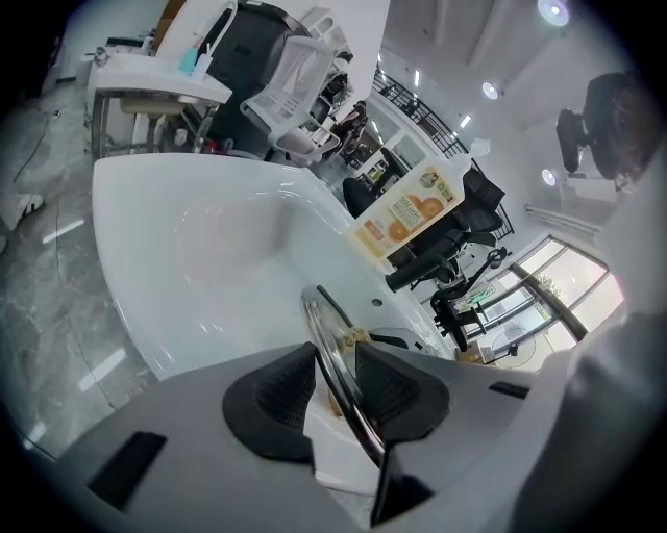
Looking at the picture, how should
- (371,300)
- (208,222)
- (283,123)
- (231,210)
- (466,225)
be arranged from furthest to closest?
(283,123) → (466,225) → (371,300) → (231,210) → (208,222)

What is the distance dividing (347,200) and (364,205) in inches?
3.30

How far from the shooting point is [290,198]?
10.08 inches

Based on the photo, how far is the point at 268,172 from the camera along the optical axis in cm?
24.7

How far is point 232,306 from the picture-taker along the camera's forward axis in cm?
20.0

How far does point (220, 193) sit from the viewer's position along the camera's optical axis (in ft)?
0.52

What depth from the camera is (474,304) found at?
341.0 cm

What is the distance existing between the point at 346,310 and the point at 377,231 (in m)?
0.17

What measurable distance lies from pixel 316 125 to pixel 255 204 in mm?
777

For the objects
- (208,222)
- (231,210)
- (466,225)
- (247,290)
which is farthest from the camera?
(466,225)

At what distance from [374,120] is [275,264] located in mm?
5967

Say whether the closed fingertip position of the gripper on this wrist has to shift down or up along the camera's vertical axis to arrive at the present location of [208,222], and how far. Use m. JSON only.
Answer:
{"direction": "up", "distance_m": 0.103}

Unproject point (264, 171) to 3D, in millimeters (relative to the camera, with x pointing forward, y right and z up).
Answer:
(239, -122, 164)

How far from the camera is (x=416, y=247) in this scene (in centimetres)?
78.3

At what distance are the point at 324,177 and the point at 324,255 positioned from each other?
7.818 feet

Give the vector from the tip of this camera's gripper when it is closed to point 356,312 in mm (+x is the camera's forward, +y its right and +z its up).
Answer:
(205, 40, -48)

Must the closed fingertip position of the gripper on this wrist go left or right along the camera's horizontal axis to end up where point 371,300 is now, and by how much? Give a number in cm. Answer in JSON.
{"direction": "right", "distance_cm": 6.7}

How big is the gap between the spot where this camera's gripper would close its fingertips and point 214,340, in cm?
17.7

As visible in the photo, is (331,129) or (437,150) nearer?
(331,129)

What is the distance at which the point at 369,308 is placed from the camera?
307 mm

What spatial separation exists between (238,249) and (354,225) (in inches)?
8.02

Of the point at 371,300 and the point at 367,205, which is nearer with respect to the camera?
the point at 371,300

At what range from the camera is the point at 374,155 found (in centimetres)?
413.1

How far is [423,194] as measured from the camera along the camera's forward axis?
22.5cm

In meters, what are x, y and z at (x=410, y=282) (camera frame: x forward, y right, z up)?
(0.305, 0.158, -0.038)

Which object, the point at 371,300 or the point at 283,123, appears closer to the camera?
the point at 371,300

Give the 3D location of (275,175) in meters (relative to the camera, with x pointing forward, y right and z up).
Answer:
(0.258, -0.107, 0.164)
